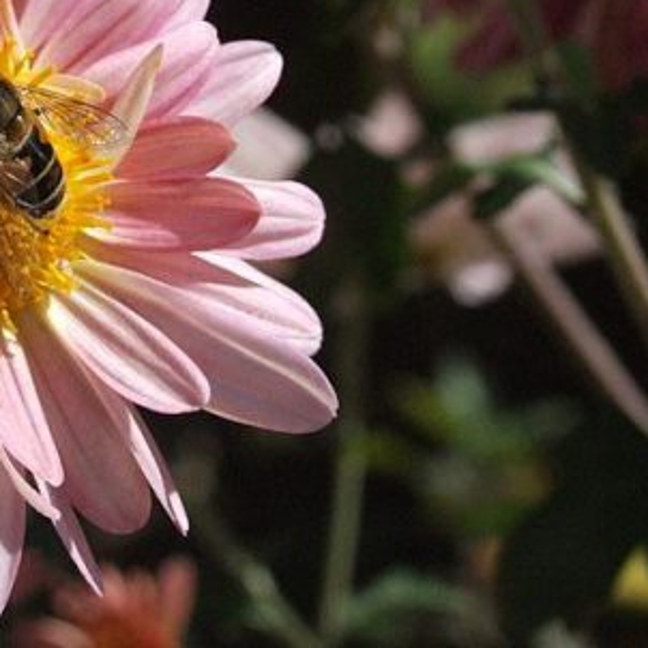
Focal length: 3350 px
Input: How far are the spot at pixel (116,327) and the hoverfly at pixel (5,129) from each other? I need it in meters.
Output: 0.014 m.
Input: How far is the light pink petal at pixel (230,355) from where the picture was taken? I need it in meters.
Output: 0.194 m.
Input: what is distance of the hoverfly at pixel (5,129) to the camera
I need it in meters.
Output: 0.200 m.
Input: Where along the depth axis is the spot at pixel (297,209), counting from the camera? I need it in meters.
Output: 0.195 m.
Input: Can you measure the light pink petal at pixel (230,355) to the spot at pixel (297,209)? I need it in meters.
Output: 0.009 m.
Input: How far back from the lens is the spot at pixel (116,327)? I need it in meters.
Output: 0.197 m.
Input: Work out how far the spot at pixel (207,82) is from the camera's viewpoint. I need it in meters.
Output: 0.197 m.
